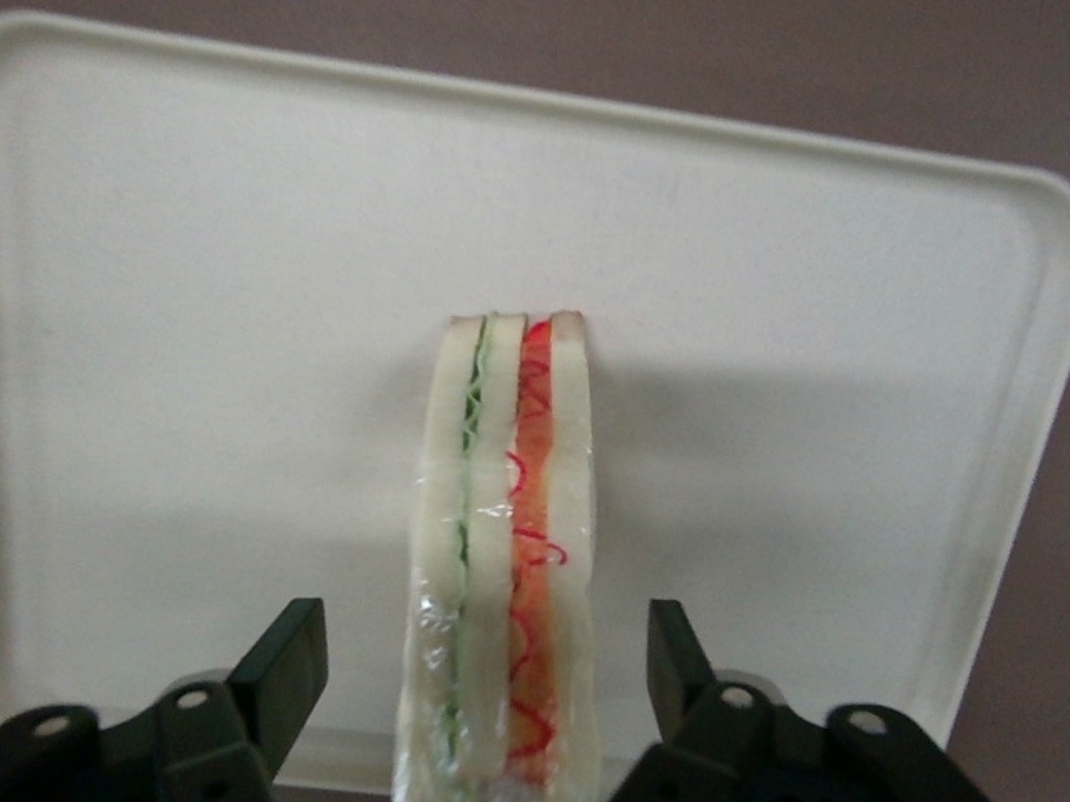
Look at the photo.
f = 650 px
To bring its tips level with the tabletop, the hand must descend 8.1cm.
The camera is 22.7cm above the tabletop.
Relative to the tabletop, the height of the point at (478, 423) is 5.8cm.
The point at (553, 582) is 8.6cm above the tabletop.
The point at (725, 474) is 0.0cm above the tabletop.
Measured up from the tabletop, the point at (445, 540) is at 8.2cm.
